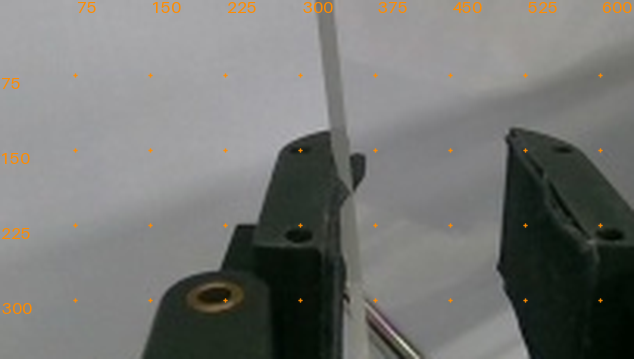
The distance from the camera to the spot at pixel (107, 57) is twenty centimetres.
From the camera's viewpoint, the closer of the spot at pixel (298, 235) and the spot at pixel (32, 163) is the spot at pixel (298, 235).
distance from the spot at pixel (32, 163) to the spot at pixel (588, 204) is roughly fourteen centimetres
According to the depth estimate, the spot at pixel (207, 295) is seven centimetres from the camera.
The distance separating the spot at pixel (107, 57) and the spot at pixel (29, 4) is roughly three centimetres.
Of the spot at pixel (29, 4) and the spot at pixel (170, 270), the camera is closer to the spot at pixel (170, 270).
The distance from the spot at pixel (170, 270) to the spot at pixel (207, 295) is nine centimetres.
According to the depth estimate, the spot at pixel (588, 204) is eight centimetres from the camera.
